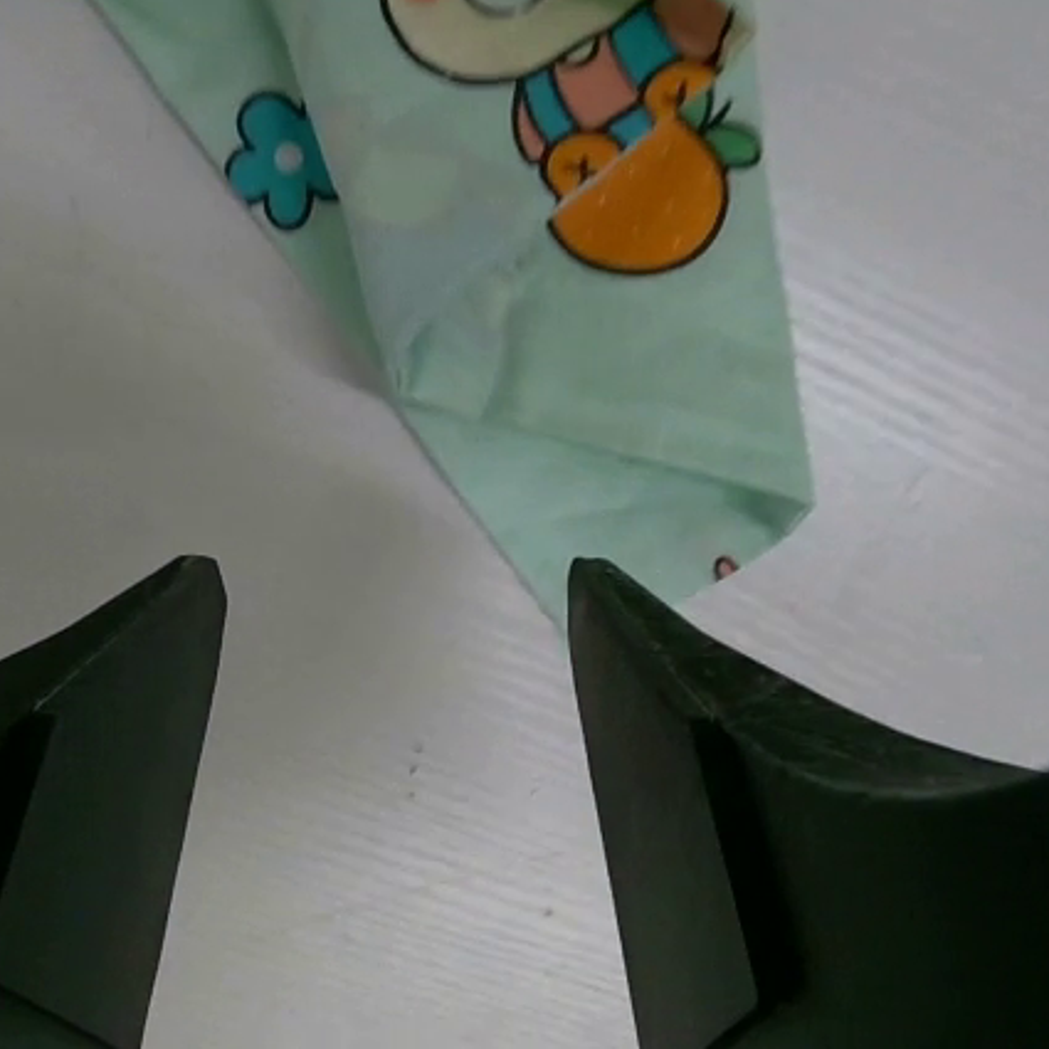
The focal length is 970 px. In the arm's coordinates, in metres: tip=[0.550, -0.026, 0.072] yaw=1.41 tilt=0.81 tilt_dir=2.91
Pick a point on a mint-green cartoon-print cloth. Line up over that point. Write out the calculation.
Mint-green cartoon-print cloth: pixel (568, 186)
Going straight down, the gripper lands at: (382, 539)
Offset right in the image ≈ 0.035 m
Offset up in the image ≈ 0.065 m
Image right, in the arm's axes = (cos(yaw), sin(yaw)) = (cos(1.41), sin(1.41)) = (0.160, 0.987)
Image up, in the arm's axes = (-sin(yaw), cos(yaw)) = (-0.987, 0.160)
Move = offset right * image right + offset up * image up = 0.035 * (0.160, 0.987) + 0.065 * (-0.987, 0.160) = (-0.059, 0.045) m
Goal = tip + move = (0.550, -0.026) + (-0.059, 0.045) = (0.491, 0.019) m
Length of the move = sqrt((-0.059)^2 + 0.045^2) = 0.074 m
Lined up already (within 0.02 m)? 0.074 >= 0.02, so no
